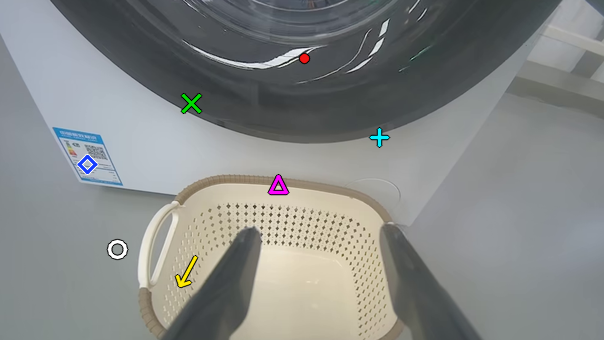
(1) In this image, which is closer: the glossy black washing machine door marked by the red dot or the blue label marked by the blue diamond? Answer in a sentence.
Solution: Weighing the glossy black washing machine door marked by the red dot against the blue label marked by the blue diamond for camera distance, the nearer is the glossy black washing machine door.
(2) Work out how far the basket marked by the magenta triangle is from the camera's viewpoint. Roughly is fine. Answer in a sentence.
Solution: The camera depth at the basket marked by the magenta triangle is 41 centimetres.
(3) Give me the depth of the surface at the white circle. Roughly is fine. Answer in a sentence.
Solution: Judging by eye, the surface at the white circle is 45 centimetres from the camera.
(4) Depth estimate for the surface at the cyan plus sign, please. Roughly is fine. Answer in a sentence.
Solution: In this image, the depth of the surface at the cyan plus sign is roughly 40 centimetres.
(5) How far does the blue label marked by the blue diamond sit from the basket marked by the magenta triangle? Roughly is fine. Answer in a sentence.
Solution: The 3D distance between the basket marked by the magenta triangle and the blue label marked by the blue diamond comes to 29 centimetres.
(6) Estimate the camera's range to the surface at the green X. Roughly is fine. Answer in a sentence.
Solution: The image puts the surface at the green X at a depth of 33 centimetres.
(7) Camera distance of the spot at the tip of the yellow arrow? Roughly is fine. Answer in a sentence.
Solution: The distance from the camera to the spot at the tip of the yellow arrow is 36 centimetres.
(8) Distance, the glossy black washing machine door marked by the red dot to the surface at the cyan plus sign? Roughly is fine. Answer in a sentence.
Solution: The straight-line distance between the glossy black washing machine door marked by the red dot and the surface at the cyan plus sign is 15 centimetres.
